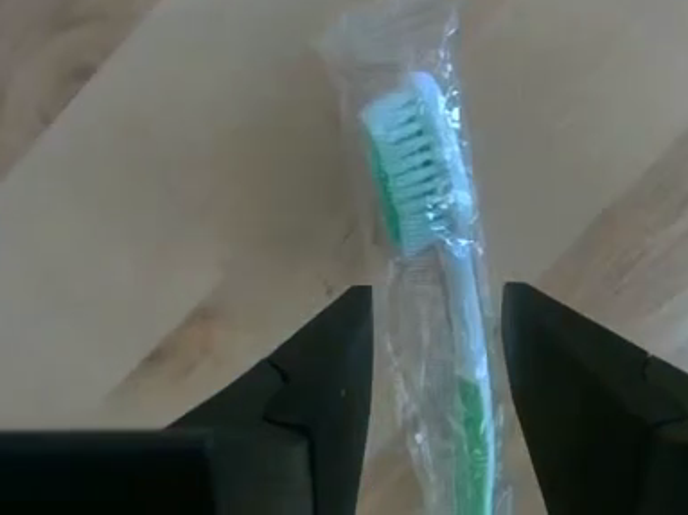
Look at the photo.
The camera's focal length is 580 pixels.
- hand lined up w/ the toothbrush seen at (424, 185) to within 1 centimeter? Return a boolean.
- False
